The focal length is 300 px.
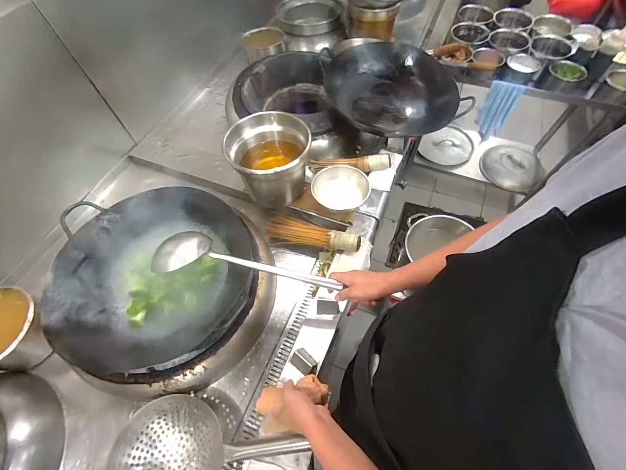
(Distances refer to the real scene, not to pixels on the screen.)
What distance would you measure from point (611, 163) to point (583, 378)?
6.93 inches

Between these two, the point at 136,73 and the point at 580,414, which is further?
the point at 136,73

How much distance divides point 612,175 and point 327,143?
0.899 metres

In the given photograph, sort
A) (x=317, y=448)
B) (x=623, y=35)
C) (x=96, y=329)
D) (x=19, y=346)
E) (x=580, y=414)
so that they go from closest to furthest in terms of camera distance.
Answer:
(x=580, y=414), (x=317, y=448), (x=96, y=329), (x=19, y=346), (x=623, y=35)

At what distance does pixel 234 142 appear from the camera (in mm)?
852

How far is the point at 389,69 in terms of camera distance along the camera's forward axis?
42.99 inches

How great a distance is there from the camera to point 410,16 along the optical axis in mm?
1602

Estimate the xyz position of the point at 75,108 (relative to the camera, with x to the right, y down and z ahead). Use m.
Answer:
(-0.844, -0.448, 1.052)

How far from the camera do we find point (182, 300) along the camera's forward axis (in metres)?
0.695

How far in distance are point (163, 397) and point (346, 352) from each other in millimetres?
980

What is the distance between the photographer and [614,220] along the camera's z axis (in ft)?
0.599

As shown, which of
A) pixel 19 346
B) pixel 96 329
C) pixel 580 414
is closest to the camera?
pixel 580 414

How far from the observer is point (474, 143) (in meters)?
1.861

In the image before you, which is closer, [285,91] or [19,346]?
[19,346]

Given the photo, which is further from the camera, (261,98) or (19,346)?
(261,98)

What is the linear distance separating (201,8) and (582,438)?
183.9 centimetres

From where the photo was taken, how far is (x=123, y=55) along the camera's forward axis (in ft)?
3.776

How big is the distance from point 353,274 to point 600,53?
128.7 cm

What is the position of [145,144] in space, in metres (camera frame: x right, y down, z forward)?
(-0.625, -0.335, 1.102)

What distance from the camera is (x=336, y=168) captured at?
0.917 m

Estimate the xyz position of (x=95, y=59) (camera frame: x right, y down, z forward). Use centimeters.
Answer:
(-80.1, -64.4, 108.8)

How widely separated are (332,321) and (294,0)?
1.557m

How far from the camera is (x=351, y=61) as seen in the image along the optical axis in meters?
1.066
